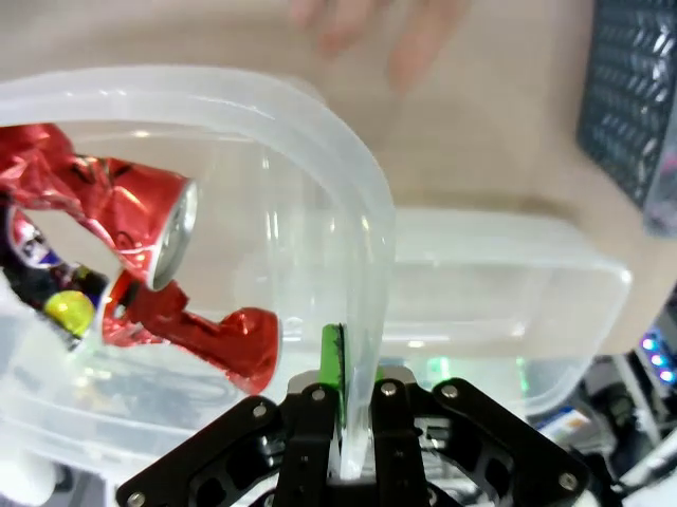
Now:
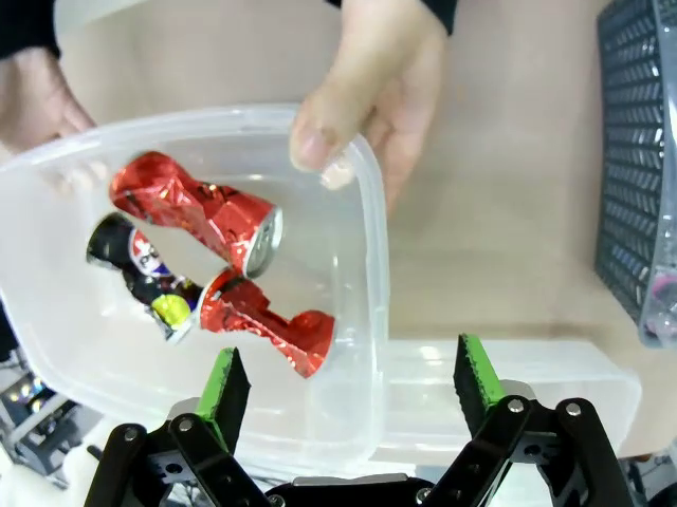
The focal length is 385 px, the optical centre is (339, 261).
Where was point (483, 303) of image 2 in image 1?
[448, 168]
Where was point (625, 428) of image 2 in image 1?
[607, 324]
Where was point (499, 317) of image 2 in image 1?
[466, 185]
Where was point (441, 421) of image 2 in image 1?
[396, 308]
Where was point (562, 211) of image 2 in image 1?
[545, 68]
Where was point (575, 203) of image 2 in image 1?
[561, 62]
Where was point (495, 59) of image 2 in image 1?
out of view
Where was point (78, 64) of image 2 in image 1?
out of view
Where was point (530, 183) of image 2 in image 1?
[510, 30]
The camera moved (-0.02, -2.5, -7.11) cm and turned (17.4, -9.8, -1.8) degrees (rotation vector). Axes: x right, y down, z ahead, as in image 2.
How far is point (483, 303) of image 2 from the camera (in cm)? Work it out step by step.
In image 1: (448, 168)
Lens distortion: too large to triangulate
Depth by eye ≈ 37.4 cm
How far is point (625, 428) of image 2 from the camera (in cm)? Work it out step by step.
In image 1: (607, 324)
Lens distortion: too large to triangulate
Depth by eye ≈ 27.4 cm
